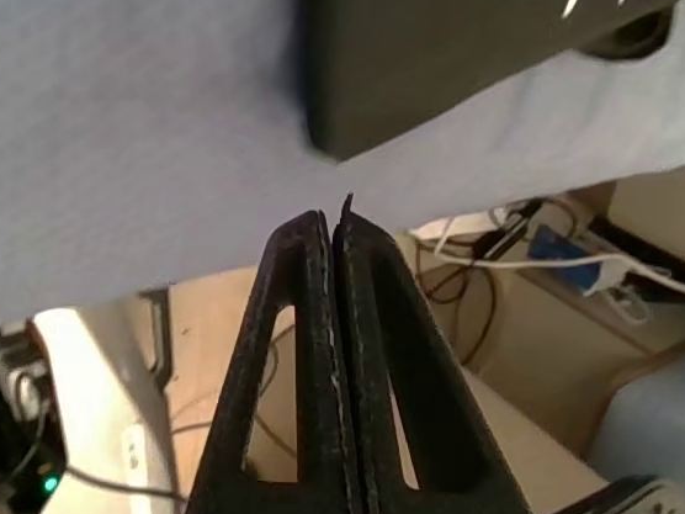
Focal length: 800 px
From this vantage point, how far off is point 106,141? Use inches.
10.3 in
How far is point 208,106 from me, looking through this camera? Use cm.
28.1 cm
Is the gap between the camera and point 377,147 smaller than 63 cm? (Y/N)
Y
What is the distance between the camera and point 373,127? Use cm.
30.8 cm
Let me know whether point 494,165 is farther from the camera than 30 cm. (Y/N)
Y
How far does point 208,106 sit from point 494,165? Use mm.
183 mm
